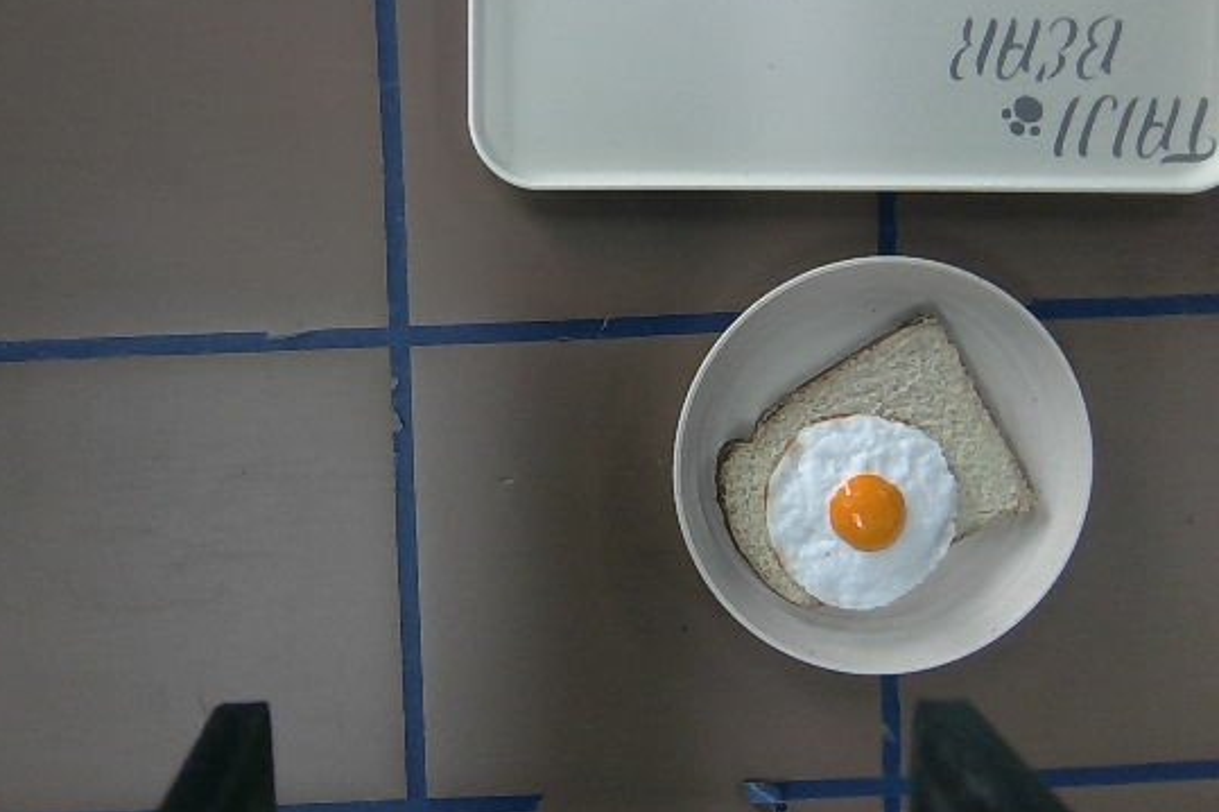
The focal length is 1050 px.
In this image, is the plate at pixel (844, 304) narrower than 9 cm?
no

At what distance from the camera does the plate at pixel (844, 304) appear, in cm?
I'd say 49.7 cm.

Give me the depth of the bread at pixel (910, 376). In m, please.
Depth: 0.496 m.

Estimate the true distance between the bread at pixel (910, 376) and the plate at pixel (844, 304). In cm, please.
Roughly 4.6 cm.

